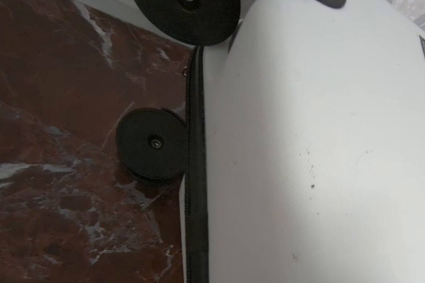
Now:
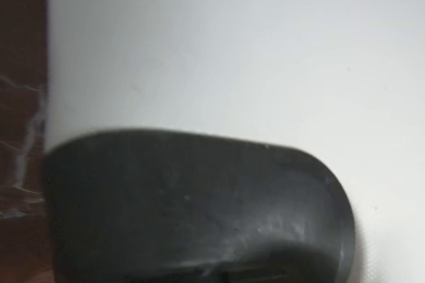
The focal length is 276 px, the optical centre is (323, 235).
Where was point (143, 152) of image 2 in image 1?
moved
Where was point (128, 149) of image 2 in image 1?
moved
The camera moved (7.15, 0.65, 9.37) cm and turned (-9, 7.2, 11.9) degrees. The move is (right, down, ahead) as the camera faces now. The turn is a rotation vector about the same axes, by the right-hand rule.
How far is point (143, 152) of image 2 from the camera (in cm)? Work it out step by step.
Match in image 1: it moved, so can't triangulate
Estimated depth ~ 6.2 cm
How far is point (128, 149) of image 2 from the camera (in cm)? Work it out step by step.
Match in image 1: it moved, so can't triangulate
Estimated depth ~ 6.2 cm
